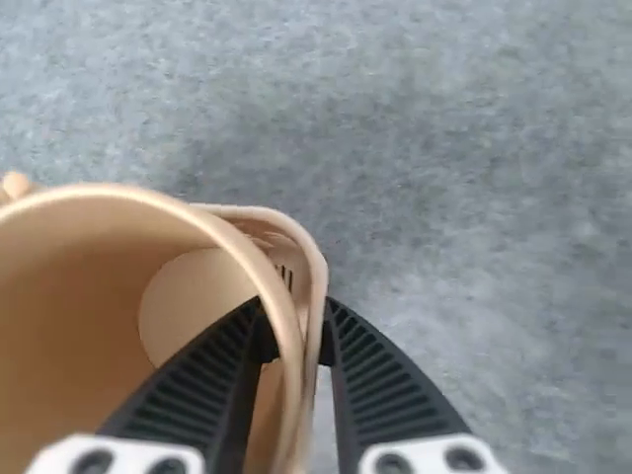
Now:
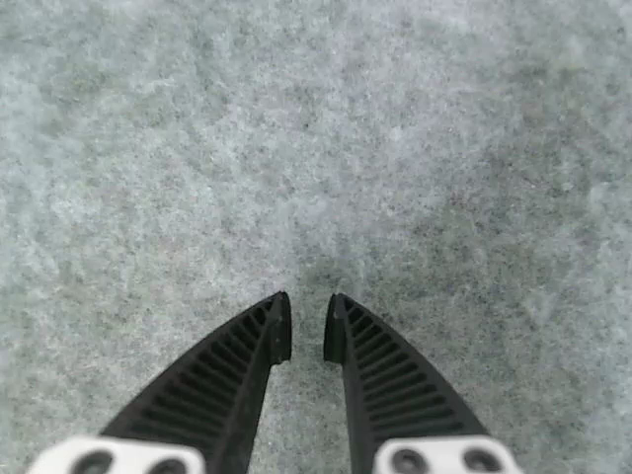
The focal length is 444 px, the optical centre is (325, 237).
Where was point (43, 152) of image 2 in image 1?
out of view
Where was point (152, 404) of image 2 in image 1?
on the gripper
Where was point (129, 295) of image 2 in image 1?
out of view
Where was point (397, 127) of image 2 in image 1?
out of view
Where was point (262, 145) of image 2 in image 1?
out of view
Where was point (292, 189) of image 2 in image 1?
out of view
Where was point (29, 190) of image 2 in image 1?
out of view
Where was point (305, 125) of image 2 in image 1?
out of view
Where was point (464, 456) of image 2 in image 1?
on the gripper
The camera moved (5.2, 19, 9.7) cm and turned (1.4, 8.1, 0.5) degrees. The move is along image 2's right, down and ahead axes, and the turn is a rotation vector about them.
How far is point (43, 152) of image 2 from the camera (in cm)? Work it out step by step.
In image 1: out of view, so can't triangulate
Estimated depth ≈ 14.3 cm
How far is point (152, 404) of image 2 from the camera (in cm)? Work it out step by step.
In image 1: it moves with the camera, so can't triangulate
Estimated depth ≈ 8.6 cm
